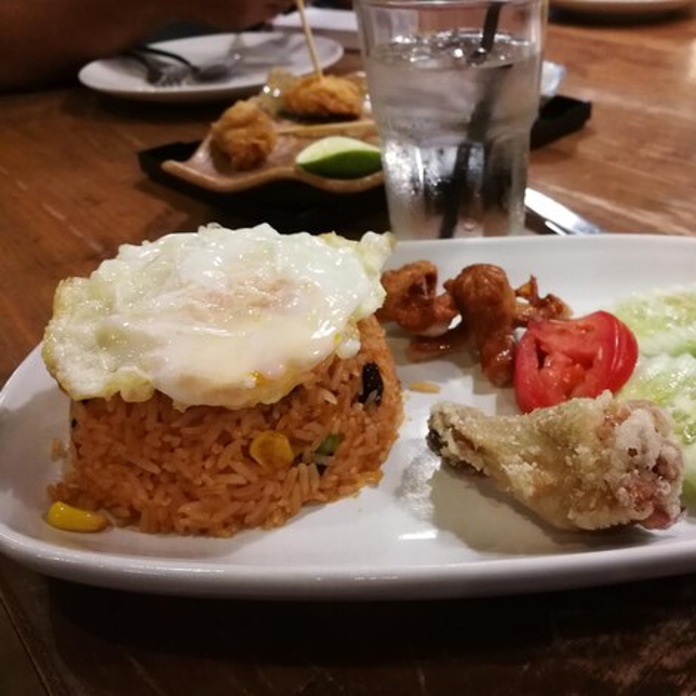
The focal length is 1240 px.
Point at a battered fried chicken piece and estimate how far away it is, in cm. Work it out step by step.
Location: (570, 458)
Endpoints: (428, 434), (680, 479)
Size in pixels = √((680 − 428)² + (479 − 434)²) = 256 px
Real size ≈ 8.6 cm
Depth = focal length × real size ÷ size in pixels = 1240 × 8.6 ÷ 256 = 41.7 cm
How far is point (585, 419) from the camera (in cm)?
42.0
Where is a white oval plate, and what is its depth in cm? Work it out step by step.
Location: (209, 52)
Endpoints: (82, 82), (342, 49)
Size in pixels = √((342 − 82)² + (82 − 49)²) = 262 px
Real size ≈ 19.7 cm
Depth = focal length × real size ÷ size in pixels = 1240 × 19.7 ÷ 262 = 93.2 cm
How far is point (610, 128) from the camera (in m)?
0.81
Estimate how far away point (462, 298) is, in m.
0.52
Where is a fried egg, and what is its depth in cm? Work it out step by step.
Location: (215, 314)
Endpoints: (43, 350), (378, 285)
Size in pixels = √((378 − 43)² + (350 − 285)²) = 341 px
Real size ≈ 11.8 cm
Depth = focal length × real size ÷ size in pixels = 1240 × 11.8 ÷ 341 = 42.9 cm
